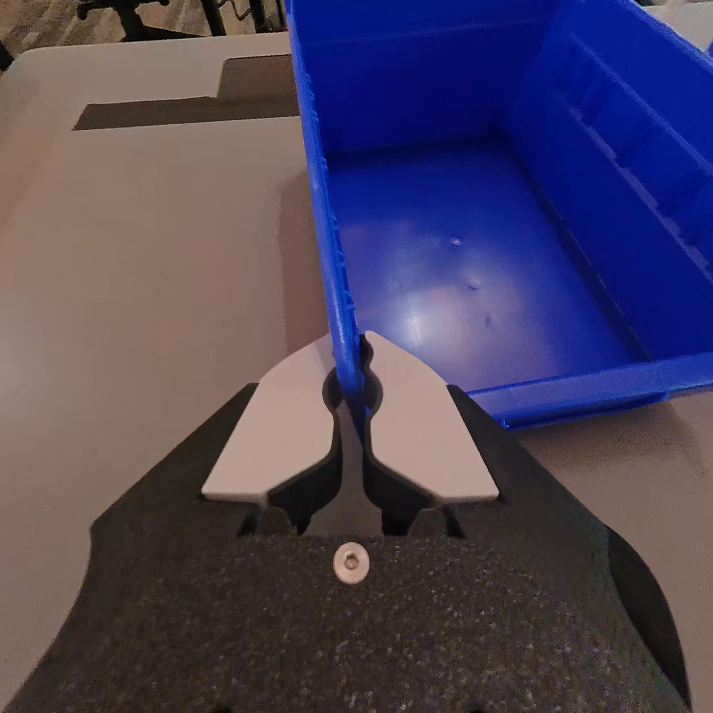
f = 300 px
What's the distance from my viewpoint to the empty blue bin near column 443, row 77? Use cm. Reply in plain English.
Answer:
From the look of it, the empty blue bin near column 443, row 77 is 25.0cm from the camera.
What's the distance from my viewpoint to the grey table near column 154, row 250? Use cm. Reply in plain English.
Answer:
From the look of it, the grey table near column 154, row 250 is 24.5cm from the camera.
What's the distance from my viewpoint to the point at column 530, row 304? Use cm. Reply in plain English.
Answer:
From the look of it, the point at column 530, row 304 is 21.6cm from the camera.
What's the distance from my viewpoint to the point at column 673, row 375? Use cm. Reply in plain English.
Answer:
From the look of it, the point at column 673, row 375 is 13.2cm from the camera.
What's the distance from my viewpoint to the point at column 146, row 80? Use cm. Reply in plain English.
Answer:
From the look of it, the point at column 146, row 80 is 35.9cm from the camera.
